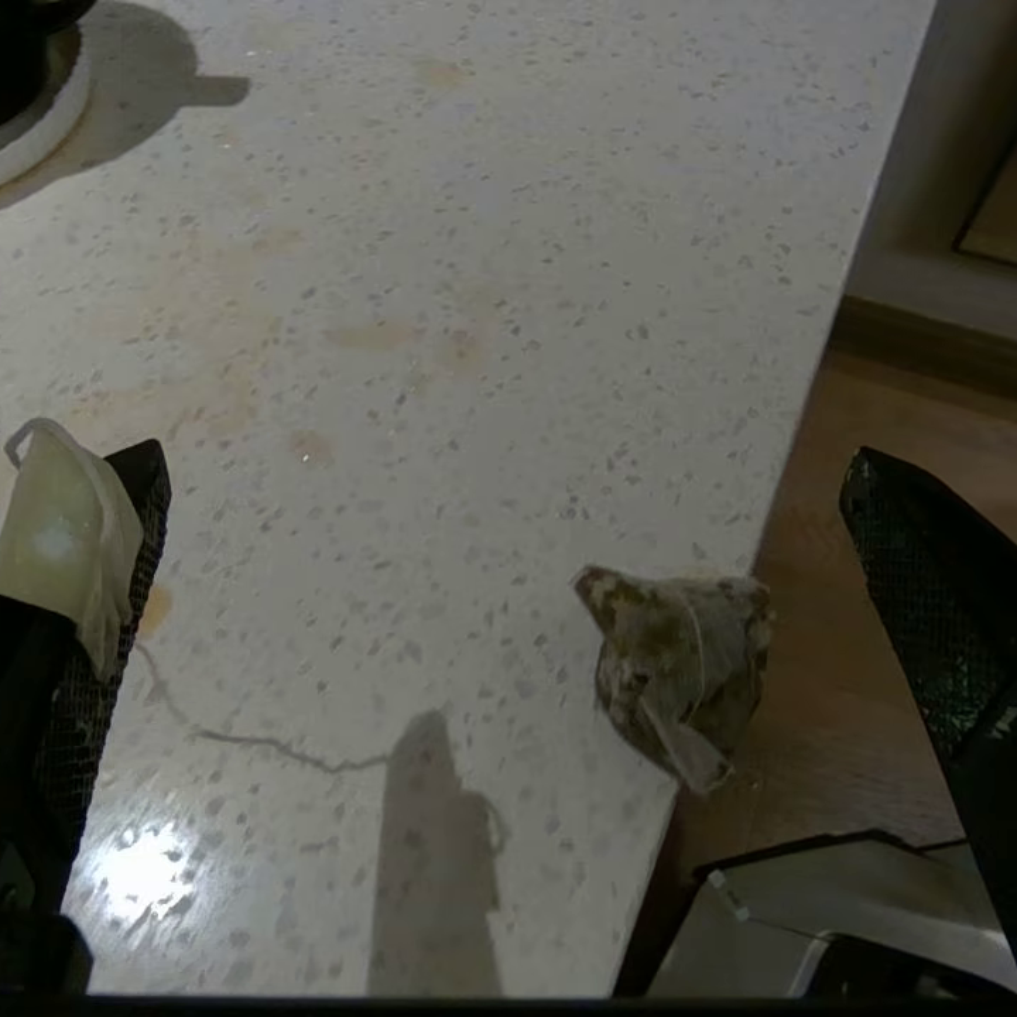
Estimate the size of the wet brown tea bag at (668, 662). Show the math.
True size ≈ 3.6 cm
Edge pixels: (661, 767), (675, 577)
Apparent size = √((675 - 661)² + (767 - 577)²) = 191 px
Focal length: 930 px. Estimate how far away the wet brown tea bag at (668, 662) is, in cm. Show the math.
Distance = focal length × true size / apparent size = 930 × 3.6 / 191 = 17.5 cm
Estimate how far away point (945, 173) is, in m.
1.038
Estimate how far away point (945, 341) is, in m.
1.179
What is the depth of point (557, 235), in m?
0.248
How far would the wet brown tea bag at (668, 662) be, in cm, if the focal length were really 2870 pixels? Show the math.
Distance = focal length × true size / apparent size = 2870 × 3.6 / 191 = 54.1 cm
